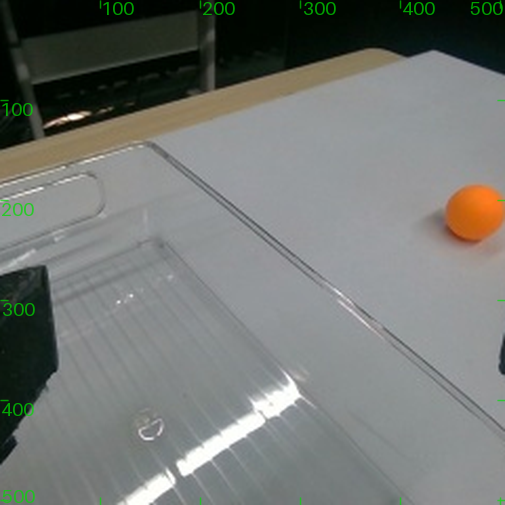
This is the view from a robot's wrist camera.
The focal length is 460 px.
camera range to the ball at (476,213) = 32 cm
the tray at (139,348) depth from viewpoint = 25 cm
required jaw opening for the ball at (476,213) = 4 cm
